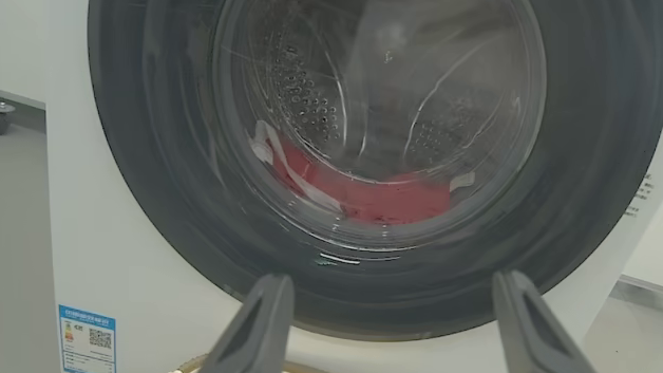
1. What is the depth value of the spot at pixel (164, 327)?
583 millimeters.
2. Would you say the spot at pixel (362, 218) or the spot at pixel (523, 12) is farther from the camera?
The spot at pixel (362, 218).
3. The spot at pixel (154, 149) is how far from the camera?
481 millimeters.
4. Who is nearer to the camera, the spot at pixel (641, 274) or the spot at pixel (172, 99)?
The spot at pixel (172, 99).
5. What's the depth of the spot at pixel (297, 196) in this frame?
530 millimeters.
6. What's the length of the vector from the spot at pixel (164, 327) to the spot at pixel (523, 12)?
482 millimeters.
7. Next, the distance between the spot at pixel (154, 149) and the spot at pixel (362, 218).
208 millimeters.
